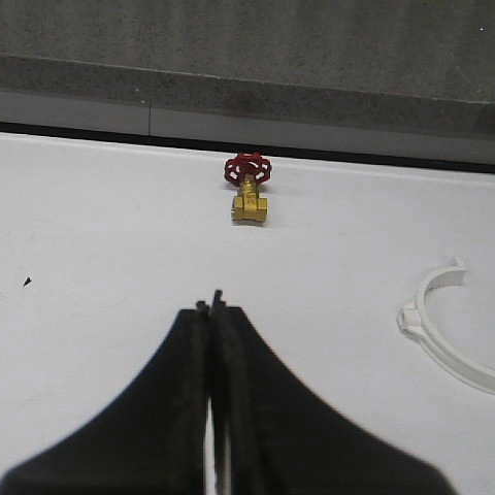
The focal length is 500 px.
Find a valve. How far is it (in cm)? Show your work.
Position in the image: (245, 170)
Edge pixels: (248, 154), (248, 219)
Apparent span = 219 − 154 = 65 px
True span ≈ 7.1 cm
Depth = focal length × true span ÷ apparent span = 500 × 7.1 ÷ 65 = 54.6 cm
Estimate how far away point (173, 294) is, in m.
0.44
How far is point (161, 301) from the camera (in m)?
0.43
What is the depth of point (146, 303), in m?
0.43
